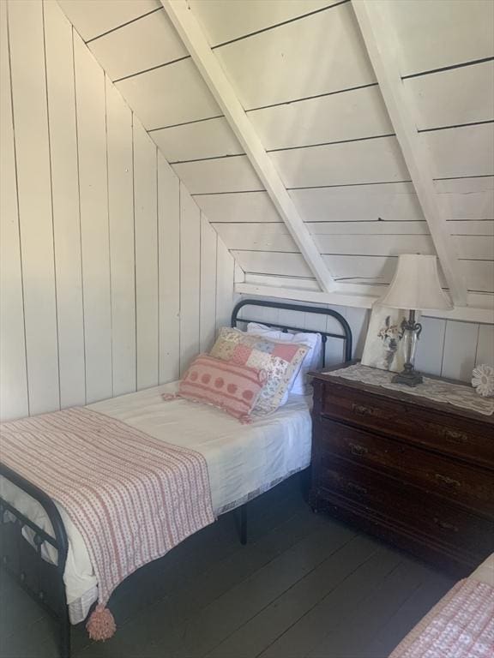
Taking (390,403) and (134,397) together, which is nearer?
(390,403)

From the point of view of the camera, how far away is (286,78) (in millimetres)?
1773

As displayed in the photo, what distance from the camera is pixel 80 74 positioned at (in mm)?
2273

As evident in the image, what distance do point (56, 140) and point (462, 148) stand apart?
1724 millimetres

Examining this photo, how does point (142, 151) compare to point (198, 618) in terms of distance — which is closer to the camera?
point (198, 618)

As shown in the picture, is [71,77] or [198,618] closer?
[198,618]

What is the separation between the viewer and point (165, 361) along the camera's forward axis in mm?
2877

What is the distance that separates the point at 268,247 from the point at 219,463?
130 cm

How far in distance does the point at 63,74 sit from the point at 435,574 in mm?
2720

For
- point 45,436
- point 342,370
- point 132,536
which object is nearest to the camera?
point 132,536

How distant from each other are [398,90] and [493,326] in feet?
3.80

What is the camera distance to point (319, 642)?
5.50ft

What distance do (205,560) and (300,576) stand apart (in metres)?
0.41

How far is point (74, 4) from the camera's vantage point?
207cm

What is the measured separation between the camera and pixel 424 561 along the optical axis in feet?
6.73

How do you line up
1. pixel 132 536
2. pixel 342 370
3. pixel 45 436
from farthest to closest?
pixel 342 370 → pixel 45 436 → pixel 132 536

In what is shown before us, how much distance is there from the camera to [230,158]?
231 cm

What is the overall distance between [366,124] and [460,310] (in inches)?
37.8

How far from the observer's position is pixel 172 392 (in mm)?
2682

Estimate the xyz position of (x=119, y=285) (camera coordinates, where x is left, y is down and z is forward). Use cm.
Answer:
(67, -23, 257)

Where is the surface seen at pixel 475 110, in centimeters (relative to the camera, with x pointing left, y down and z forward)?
(-71, -68, 151)

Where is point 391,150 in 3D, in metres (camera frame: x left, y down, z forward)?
(-0.53, -0.66, 1.80)

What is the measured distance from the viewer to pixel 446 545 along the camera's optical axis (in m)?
1.98
